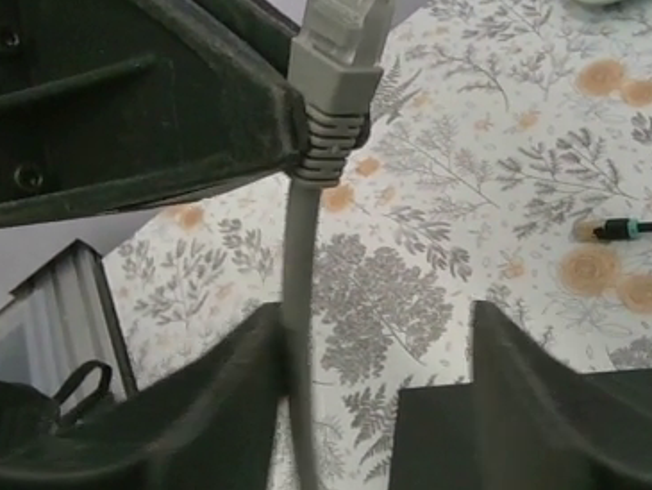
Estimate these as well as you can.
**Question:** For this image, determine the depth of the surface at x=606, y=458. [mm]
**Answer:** ~67 millimetres

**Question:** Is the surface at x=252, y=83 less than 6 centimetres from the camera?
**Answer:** No

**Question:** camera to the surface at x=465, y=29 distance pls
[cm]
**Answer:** ~66.6 centimetres

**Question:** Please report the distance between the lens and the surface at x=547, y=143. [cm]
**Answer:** ~53.4 centimetres

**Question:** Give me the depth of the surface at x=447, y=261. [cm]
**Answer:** ~51.9 centimetres

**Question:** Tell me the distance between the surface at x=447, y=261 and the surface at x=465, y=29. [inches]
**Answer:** ~10.6 inches

